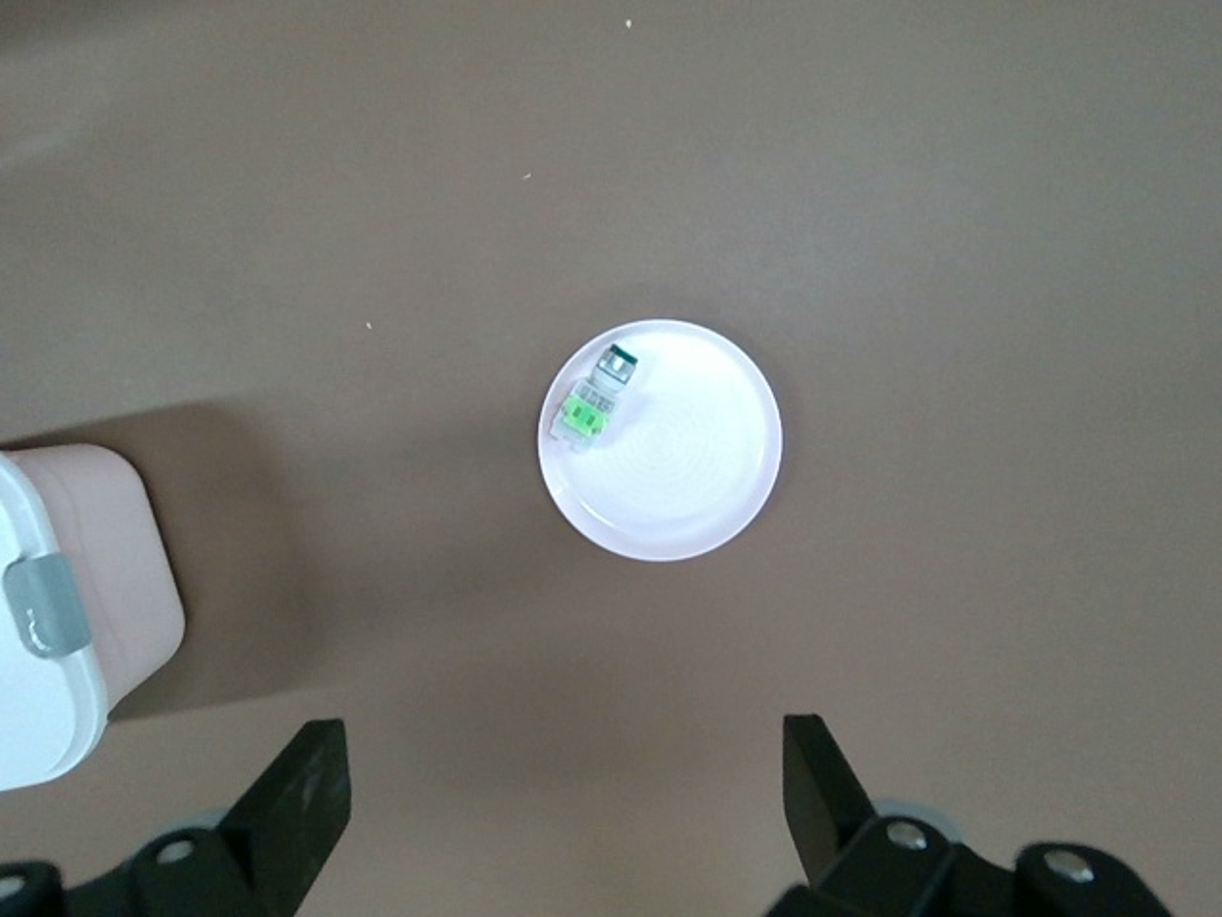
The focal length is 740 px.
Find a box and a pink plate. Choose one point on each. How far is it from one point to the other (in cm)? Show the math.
Box: pixel (67, 610), depth ≈ 46.8 cm
Pink plate: pixel (690, 480), depth ≈ 57.9 cm
Offset in the image plane ≈ 41.7 cm
Depth offset = 57.9 - 46.8 = 11.1 cm
Distance = √(offset in the image plane² + depth offset²) = √(41.7² + 11.1²) = 43.2 cm
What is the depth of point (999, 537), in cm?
57.4
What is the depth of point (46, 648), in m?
0.464
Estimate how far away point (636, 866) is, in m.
0.644
